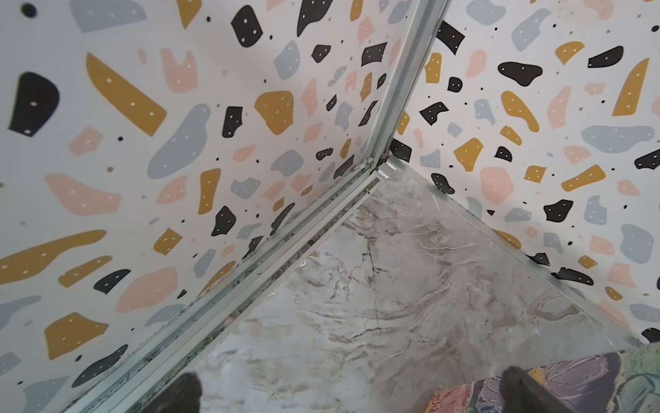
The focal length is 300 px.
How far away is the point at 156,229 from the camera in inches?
10.82

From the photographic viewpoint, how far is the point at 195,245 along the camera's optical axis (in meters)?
0.330

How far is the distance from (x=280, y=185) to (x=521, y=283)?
38.1 cm

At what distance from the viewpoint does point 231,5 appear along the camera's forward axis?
0.698 feet

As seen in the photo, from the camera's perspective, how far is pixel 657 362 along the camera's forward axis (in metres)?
0.138

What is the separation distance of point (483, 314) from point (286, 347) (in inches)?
10.44

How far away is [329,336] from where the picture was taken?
345 mm

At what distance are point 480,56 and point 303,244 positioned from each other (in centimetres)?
33.9

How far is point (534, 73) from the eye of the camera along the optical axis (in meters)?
0.372

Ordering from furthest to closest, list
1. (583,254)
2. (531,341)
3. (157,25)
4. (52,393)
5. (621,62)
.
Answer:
(583,254)
(531,341)
(621,62)
(52,393)
(157,25)

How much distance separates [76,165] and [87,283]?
0.104 metres

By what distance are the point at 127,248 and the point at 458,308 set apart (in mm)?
379

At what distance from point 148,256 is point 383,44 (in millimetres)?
349

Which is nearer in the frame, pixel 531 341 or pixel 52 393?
pixel 52 393

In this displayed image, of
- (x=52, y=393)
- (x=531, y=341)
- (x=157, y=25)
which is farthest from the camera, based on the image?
(x=531, y=341)

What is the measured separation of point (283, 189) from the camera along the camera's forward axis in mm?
412

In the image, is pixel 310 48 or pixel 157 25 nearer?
pixel 157 25

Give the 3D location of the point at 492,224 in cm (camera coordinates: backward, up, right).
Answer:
(-51.2, -3.0, 28.5)

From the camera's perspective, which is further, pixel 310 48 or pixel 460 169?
pixel 460 169

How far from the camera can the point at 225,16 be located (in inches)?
8.41

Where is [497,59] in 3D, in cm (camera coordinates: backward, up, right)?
(-39.1, 18.0, 22.1)

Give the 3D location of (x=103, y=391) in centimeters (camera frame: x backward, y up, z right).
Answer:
(-31.4, -17.3, -22.6)

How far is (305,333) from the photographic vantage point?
34.2cm
